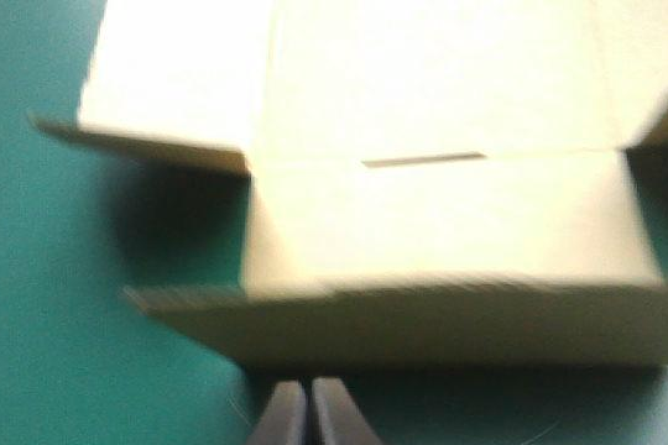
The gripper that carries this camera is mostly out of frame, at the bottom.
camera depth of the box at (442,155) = 30.5cm.
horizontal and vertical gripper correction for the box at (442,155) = 7.1cm right; 1.6cm up.
